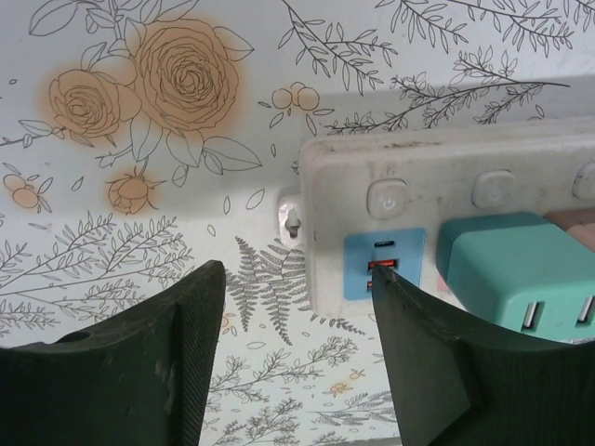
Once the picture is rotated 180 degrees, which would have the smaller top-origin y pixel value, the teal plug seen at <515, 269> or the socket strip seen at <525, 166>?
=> the teal plug
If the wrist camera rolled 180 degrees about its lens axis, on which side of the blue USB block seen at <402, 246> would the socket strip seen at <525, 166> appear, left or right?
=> left
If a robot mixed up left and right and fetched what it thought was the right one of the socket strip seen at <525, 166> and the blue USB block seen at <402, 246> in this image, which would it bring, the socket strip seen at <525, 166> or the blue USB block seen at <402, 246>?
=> the blue USB block
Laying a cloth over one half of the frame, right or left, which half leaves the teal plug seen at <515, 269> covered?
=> right
